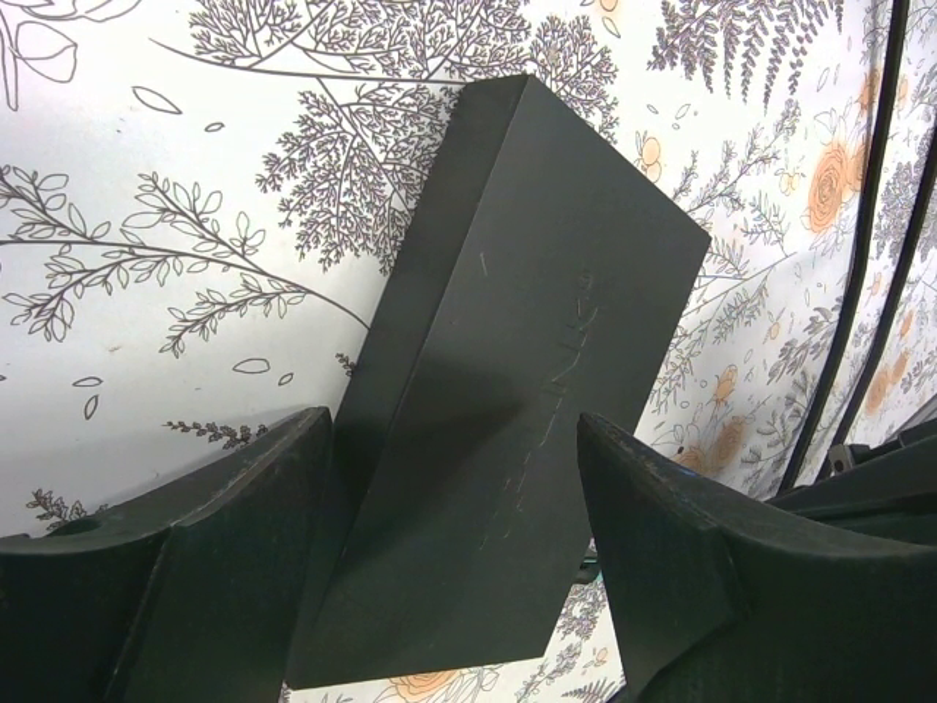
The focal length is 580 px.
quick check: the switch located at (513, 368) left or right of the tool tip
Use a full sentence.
To bring the tool in line with the switch located at (513, 368), nudge it right.
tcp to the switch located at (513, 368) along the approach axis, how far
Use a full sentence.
Only counting the approach direction, the switch located at (513, 368) is forward of the fingertip plane by 1.4 cm.
